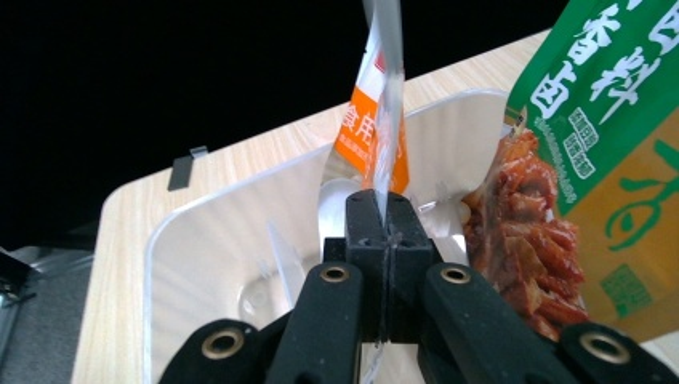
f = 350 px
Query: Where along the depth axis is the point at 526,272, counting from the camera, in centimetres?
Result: 16.1
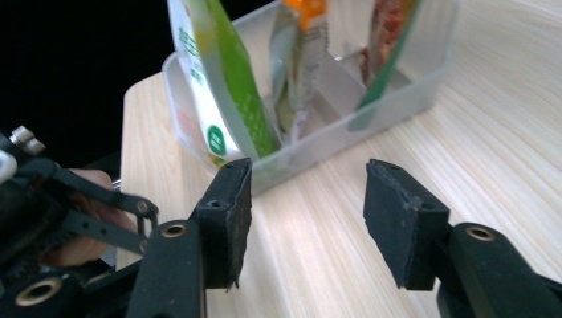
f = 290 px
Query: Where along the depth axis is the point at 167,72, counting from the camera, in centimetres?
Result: 27.2
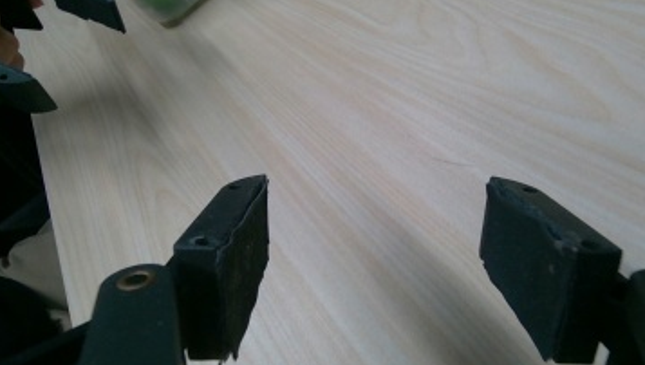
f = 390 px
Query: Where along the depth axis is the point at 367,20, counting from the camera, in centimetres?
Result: 23.4
